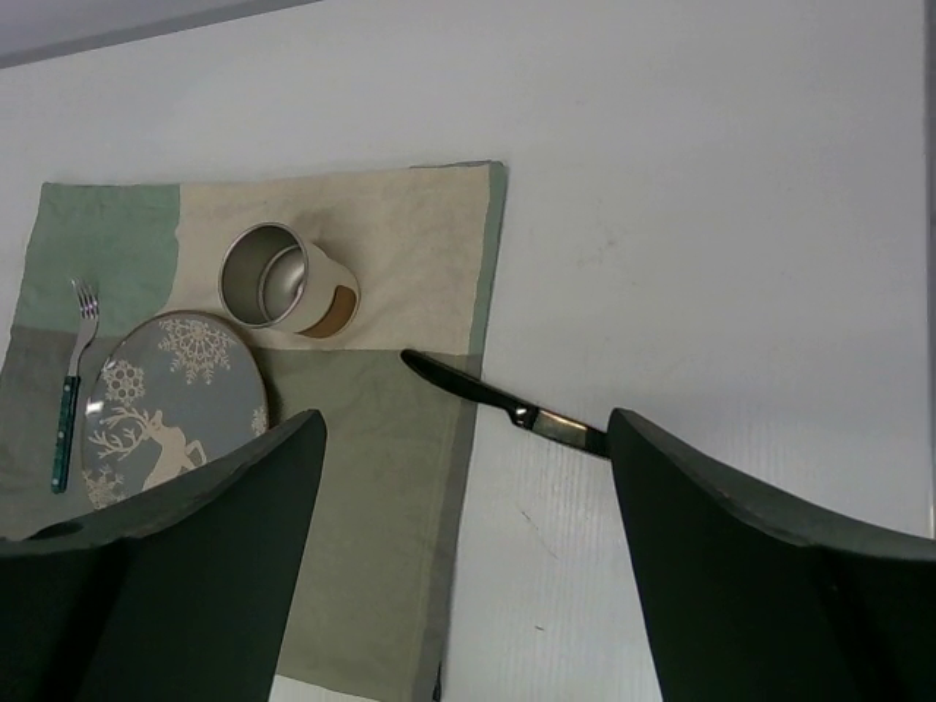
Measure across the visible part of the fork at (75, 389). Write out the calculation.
Real span ≈ 20.4 cm
Edges: (66, 487), (86, 283)
Apparent span = √((86 - 66)² + (487 - 283)²) = 205 px
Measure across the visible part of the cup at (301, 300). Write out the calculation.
Real span ≈ 10.1 cm
Edges: (228, 250), (342, 328)
Apparent span = √((342 - 228)² + (328 - 250)²) = 138 px
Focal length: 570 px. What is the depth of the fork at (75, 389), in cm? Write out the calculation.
Depth = focal length · real span / apparent span = 570 · 20.4 / 205 = 56.7 cm
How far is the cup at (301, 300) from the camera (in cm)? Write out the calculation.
Depth = focal length · real span / apparent span = 570 · 10.1 / 138 = 41.7 cm
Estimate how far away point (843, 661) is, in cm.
6.0
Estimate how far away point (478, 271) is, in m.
0.435
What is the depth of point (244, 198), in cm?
51.6
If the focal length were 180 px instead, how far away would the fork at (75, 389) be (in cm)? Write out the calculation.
Depth = focal length · real span / apparent span = 180 · 20.4 / 205 = 17.9 cm
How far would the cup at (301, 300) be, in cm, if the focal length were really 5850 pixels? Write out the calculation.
Depth = focal length · real span / apparent span = 5850 · 10.1 / 138 = 428.2 cm
